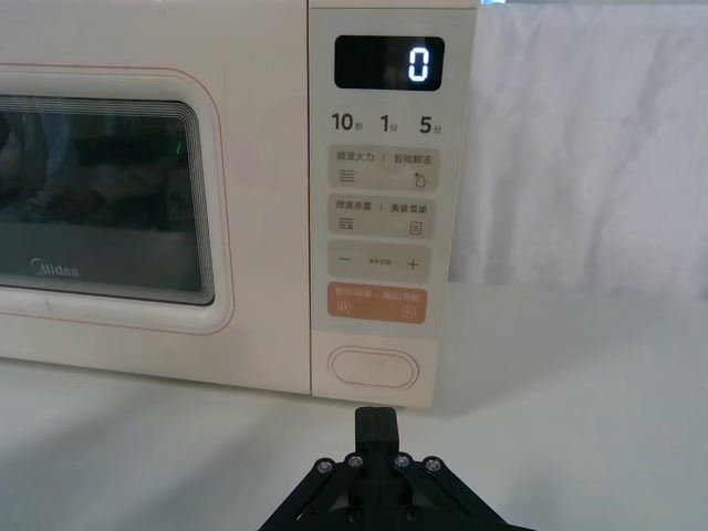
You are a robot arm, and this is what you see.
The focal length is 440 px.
Q: Say the depth of the button located at 374,367. A rough figure will do.
A: 278 mm.
Q: In three-dimensional space, how far apart are the button located at 374,367 and the narrow control panel located at 384,199? A rough figure will do.
A: 109 mm.
Q: Sanity check: how long is the button located at 374,367 really? A rough figure will do.
A: 58 mm.
Q: What's the real length of the orange key strip located at 376,303, longest dimension? A rough figure will do.
A: 58 mm.
